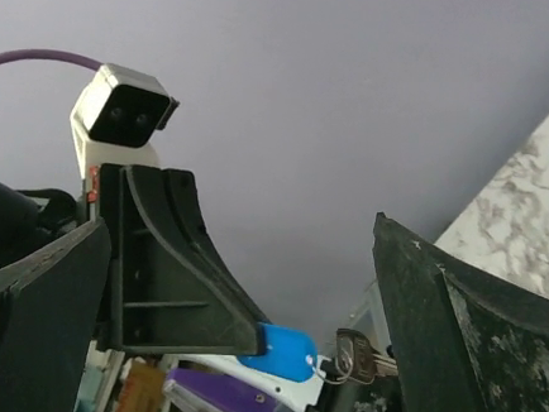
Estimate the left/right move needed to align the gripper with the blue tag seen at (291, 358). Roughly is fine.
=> 2cm right
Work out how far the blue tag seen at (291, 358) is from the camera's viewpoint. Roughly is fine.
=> ~22cm
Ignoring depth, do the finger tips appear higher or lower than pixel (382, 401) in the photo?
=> higher
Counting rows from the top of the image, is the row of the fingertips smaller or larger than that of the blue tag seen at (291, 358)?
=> smaller
